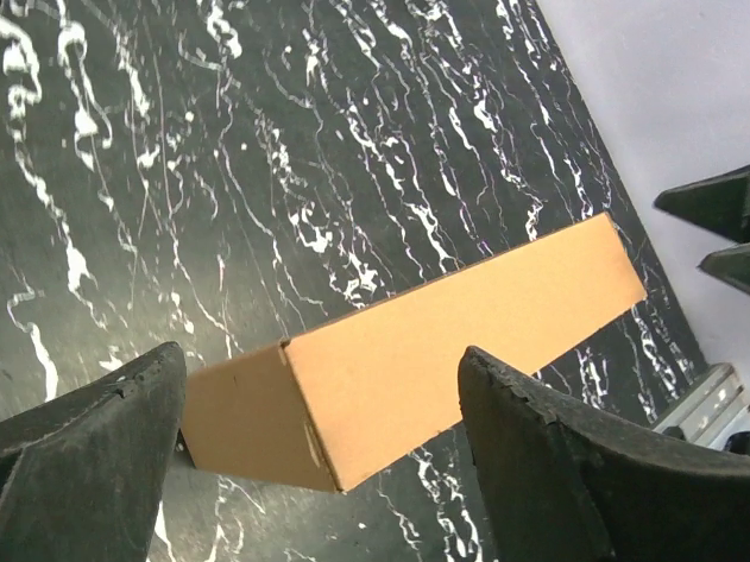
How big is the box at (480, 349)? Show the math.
Actual size ≈ 30.4 cm
Opposite edges: (194, 461), (641, 287)
Size in pixels = √((641 - 194)² + (461 - 287)²) = 480 px
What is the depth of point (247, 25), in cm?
46.9
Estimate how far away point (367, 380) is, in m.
0.209
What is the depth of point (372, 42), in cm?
54.8
